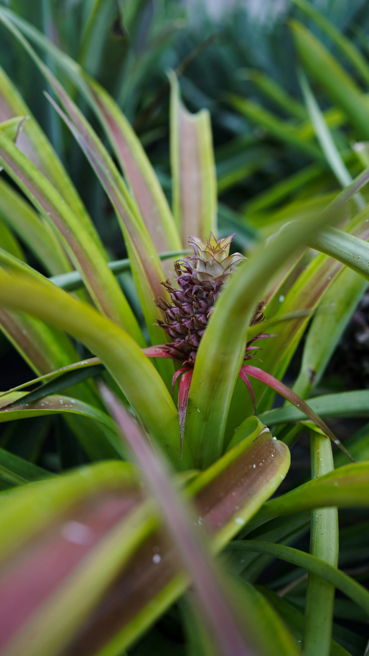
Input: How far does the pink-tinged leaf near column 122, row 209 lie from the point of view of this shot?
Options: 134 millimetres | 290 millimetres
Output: 290 millimetres
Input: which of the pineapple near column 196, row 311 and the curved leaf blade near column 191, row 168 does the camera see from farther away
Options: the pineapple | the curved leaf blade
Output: the curved leaf blade
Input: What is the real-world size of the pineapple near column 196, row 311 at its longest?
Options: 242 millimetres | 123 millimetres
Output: 123 millimetres
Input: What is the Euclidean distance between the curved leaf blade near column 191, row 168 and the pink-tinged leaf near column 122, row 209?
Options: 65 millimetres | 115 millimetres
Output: 115 millimetres
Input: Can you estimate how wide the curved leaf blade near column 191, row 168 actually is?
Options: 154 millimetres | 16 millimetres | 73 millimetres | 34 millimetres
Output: 34 millimetres
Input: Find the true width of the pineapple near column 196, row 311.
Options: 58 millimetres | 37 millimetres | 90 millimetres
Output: 58 millimetres
